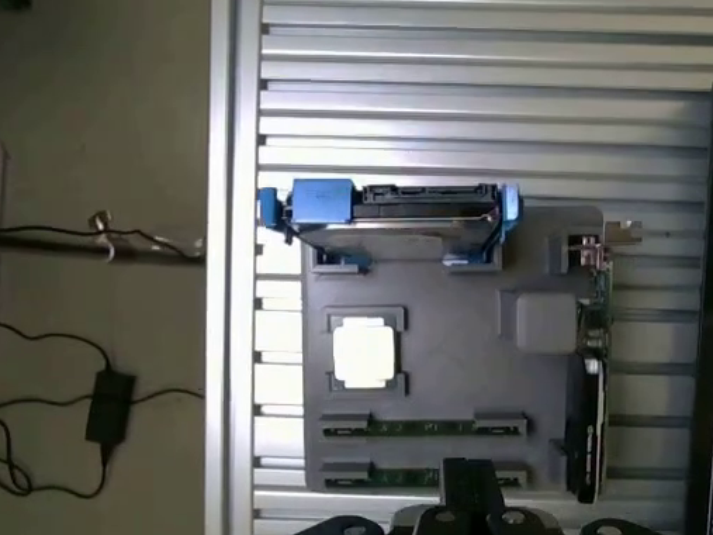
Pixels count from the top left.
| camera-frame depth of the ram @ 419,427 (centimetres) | 39.9 |
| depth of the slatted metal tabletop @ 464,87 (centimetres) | 40.3 |
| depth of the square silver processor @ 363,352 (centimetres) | 38.8 |
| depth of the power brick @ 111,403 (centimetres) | 127.1 |
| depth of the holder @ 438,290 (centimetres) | 39.8 |
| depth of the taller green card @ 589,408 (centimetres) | 32.7 |
